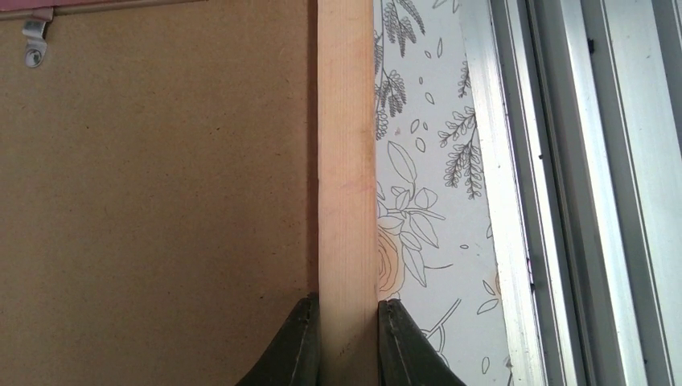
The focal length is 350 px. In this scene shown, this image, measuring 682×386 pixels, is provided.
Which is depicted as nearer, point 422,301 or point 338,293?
point 338,293

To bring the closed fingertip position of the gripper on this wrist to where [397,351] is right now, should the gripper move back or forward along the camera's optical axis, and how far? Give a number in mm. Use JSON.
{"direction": "back", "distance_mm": 32}

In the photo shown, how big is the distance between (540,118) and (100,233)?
190 mm

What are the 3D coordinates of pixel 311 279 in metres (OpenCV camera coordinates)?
(-0.010, 0.029, 0.115)

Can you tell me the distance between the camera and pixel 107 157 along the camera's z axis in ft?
0.434

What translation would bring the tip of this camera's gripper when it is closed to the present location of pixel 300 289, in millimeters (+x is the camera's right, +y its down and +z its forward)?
(-16, -2, 21)

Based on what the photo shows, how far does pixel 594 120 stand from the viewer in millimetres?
145

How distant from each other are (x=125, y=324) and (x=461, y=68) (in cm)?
16.9

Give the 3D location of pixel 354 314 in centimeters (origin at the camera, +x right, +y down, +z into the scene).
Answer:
(0.3, 2.9, 8.1)

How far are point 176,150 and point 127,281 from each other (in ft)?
0.168

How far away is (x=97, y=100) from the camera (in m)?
0.135

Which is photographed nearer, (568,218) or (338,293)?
(338,293)

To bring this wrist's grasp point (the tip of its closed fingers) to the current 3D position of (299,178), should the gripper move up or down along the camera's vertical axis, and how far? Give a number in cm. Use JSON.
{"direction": "up", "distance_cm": 3.9}

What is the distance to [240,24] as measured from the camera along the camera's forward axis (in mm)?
129

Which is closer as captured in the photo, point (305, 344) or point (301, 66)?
point (305, 344)

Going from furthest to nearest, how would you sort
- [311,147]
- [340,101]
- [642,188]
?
[642,188] → [311,147] → [340,101]

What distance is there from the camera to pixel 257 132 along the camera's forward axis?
0.405ft

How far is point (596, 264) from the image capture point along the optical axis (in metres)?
0.142

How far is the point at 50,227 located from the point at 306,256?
0.104 m

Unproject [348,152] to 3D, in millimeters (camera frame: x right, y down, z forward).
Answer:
(2, -10, 86)

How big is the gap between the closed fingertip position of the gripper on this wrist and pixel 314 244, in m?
0.029

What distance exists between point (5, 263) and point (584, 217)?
23.6cm

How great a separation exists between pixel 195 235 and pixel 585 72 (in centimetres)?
17.0

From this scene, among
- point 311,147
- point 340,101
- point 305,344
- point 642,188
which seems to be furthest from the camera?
point 642,188

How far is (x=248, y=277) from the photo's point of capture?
119 mm

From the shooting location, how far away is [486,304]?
144 millimetres

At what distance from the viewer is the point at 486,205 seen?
147 millimetres
